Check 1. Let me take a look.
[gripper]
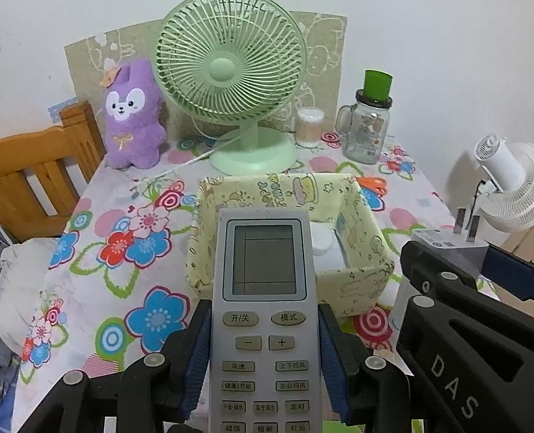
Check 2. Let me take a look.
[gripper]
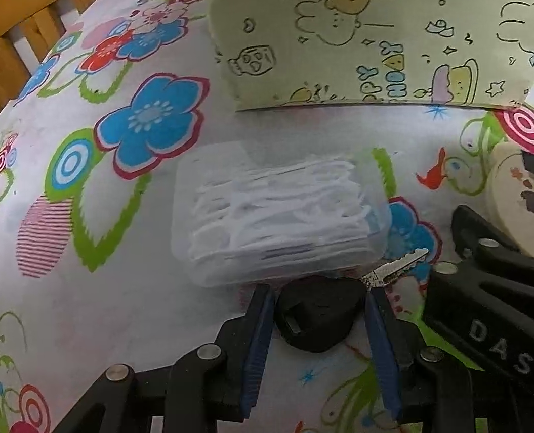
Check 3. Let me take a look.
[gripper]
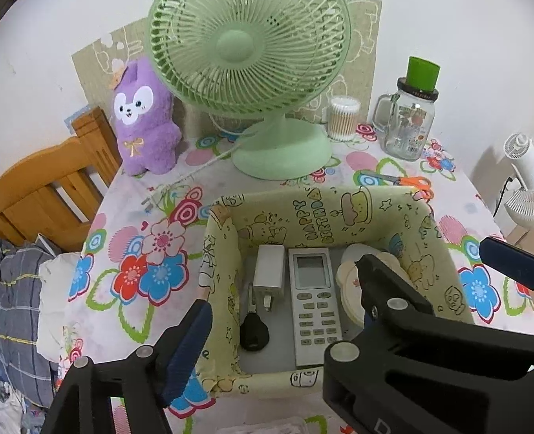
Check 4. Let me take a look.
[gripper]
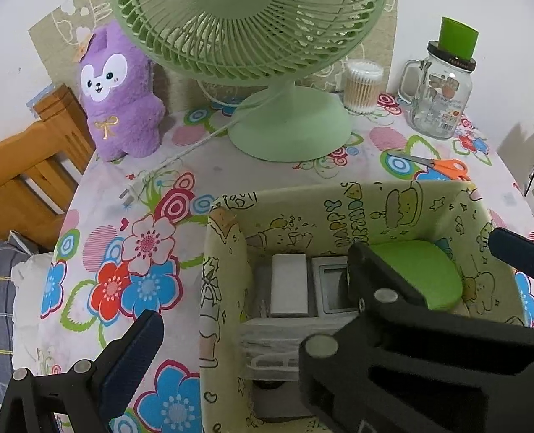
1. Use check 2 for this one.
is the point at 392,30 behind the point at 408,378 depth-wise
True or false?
true
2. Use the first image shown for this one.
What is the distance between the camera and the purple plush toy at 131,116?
18.2 inches
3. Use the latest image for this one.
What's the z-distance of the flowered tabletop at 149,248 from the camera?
10.2 inches
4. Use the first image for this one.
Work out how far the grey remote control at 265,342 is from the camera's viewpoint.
3.8 inches
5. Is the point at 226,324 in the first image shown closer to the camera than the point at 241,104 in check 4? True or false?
true
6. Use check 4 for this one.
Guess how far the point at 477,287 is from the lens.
5.3 inches
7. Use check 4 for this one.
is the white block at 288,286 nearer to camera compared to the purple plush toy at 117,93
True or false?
true
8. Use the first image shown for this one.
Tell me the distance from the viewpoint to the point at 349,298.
10.3 inches
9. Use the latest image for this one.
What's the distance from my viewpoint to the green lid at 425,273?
6.4 inches
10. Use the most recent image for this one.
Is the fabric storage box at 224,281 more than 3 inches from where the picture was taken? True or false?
true
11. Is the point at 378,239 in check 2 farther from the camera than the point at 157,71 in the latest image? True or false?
false
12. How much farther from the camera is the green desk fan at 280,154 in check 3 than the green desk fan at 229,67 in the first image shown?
2.2 inches
